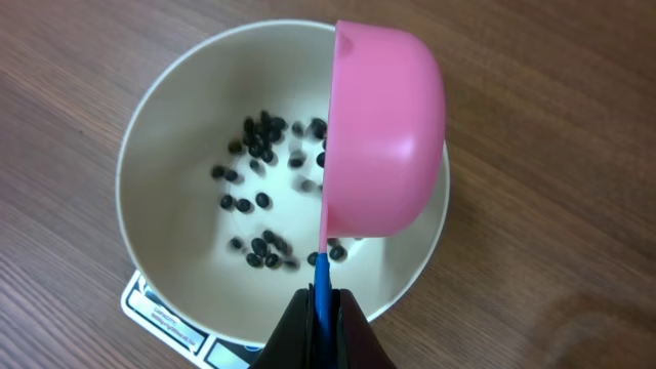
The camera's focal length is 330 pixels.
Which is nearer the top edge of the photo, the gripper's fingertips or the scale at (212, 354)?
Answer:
The gripper's fingertips are nearer the top of the photo than the scale at (212, 354).
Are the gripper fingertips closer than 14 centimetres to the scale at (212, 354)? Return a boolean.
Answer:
False
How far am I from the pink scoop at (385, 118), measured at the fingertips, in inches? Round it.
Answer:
I'd put it at 2 inches.
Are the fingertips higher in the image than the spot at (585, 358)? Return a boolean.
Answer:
True.
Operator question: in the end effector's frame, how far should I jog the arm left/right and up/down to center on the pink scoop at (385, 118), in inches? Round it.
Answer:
It's 1 inch right and 2 inches up in the gripper's frame.
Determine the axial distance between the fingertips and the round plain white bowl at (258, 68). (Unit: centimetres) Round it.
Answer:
15 centimetres from the fingertips.
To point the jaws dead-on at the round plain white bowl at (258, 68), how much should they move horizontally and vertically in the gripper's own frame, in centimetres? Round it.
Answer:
Shift 4 centimetres left and 5 centimetres up.
